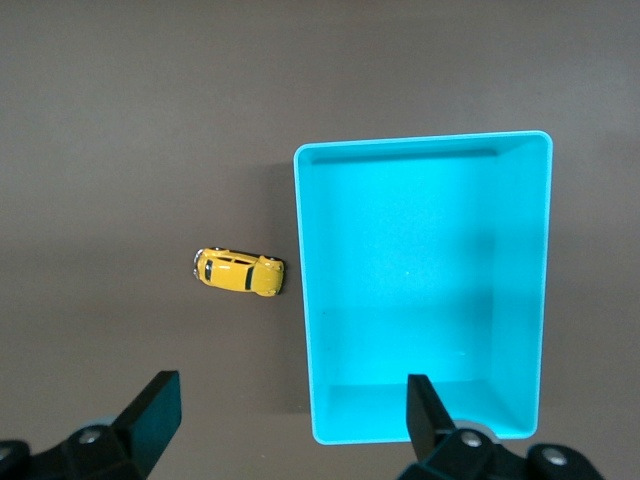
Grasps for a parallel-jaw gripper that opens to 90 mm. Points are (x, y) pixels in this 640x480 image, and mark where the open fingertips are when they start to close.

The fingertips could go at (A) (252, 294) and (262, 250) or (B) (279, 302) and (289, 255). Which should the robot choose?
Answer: A

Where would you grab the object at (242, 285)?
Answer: [[234, 293], [243, 245]]

